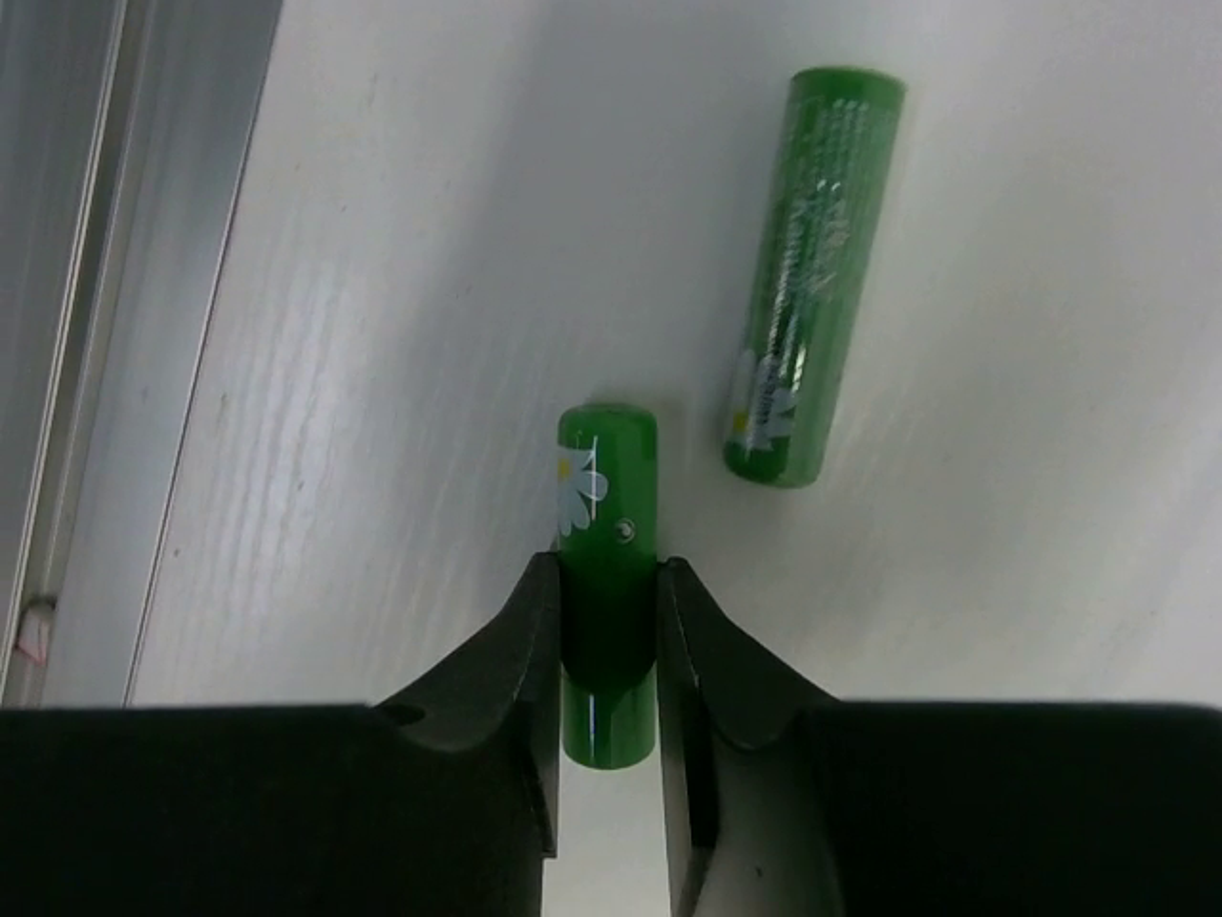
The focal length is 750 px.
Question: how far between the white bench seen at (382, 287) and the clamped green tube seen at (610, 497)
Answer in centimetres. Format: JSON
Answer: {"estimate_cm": 6}

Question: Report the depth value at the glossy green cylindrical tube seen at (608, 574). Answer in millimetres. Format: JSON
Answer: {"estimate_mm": 129}

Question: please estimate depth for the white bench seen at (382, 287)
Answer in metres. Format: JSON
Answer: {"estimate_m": 0.14}

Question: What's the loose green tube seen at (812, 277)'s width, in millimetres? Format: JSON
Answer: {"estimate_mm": 19}

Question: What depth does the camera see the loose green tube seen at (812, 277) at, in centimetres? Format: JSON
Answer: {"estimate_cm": 13}

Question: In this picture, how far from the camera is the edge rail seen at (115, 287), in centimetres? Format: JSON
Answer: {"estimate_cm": 14}

